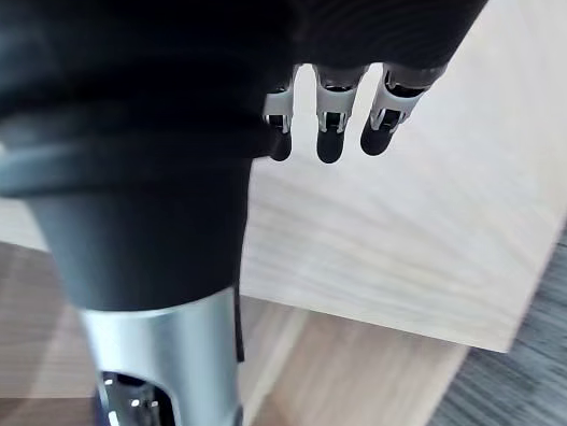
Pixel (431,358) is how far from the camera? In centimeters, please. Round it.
Roughly 57 centimeters.
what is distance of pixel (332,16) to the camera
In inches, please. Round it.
Roughly 3 inches.
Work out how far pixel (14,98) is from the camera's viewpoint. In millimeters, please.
Roughly 47 millimeters.
